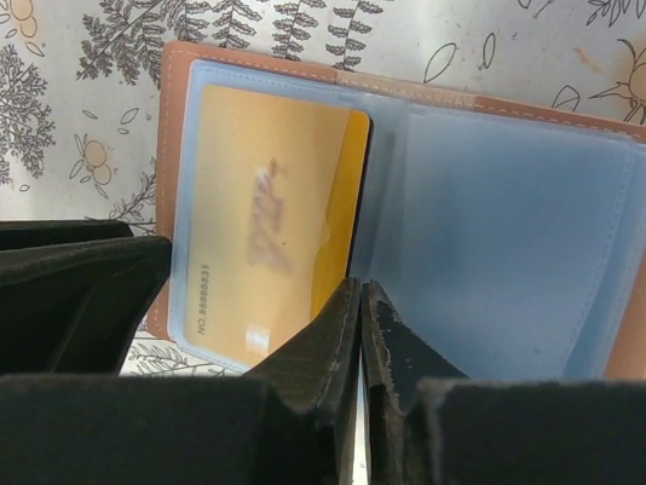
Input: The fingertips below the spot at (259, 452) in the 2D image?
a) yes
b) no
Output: b
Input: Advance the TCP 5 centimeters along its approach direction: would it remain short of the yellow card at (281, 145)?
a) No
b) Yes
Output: a
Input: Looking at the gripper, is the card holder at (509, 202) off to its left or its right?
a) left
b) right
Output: b
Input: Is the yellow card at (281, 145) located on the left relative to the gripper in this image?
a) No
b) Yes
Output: b
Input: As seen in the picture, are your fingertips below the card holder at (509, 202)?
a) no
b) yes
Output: b
